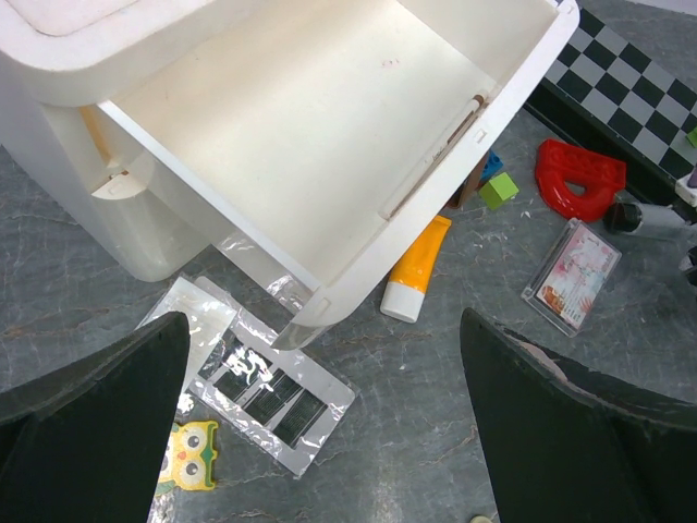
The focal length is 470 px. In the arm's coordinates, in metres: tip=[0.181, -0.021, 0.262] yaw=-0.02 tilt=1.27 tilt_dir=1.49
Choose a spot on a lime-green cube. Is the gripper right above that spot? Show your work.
Lime-green cube: pixel (499, 190)
Where the gripper would land: (268, 402)
Gap right in the picture ≈ 0.221 m
Gap up in the picture ≈ 0.205 m
Picture right, in the arm's axes = (cos(yaw), sin(yaw)) = (cos(-0.02), sin(-0.02)) = (1.000, -0.020)
Picture up, in the arm's axes = (-sin(yaw), cos(yaw)) = (0.020, 1.000)
Move = gap right × picture right + gap up × picture up = 0.221 × (1.000, -0.020) + 0.205 × (0.020, 1.000) = (0.225, 0.201) m
Goal = tip + move = (0.181, -0.021) + (0.225, 0.201) = (0.406, 0.180) m
Length of the move = √(0.225² + 0.201²) = 0.302 m
Lined up (within 0.02 m)? 0.302 ≥ 0.02, so no
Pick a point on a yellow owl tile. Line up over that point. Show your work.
Yellow owl tile: pixel (191, 454)
Where the gripper would land: (268, 402)
Gap right in the picture ≈ -0.055 m
Gap up in the picture ≈ -0.039 m
Picture right, in the arm's axes = (cos(yaw), sin(yaw)) = (cos(-0.02), sin(-0.02)) = (1.000, -0.020)
Picture up, in the arm's axes = (-sin(yaw), cos(yaw)) = (0.020, 1.000)
Move = gap right × picture right + gap up × picture up = -0.055 × (1.000, -0.020) + (-0.039) × (0.020, 1.000) = (-0.056, -0.038) m
Goal = tip + move = (0.181, -0.021) + (-0.056, -0.038) = (0.125, -0.059) m
Length of the move = √((-0.056)² + (-0.038)²) = 0.068 m
Lined up before the move (within 0.02 m)? 0.068 ≥ 0.02, so no
